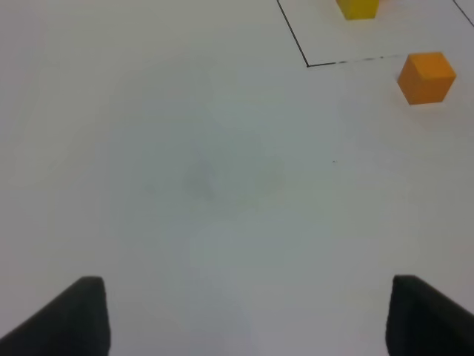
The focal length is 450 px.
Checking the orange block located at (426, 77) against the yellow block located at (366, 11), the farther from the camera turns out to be the yellow block.
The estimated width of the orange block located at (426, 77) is 5.8 centimeters.
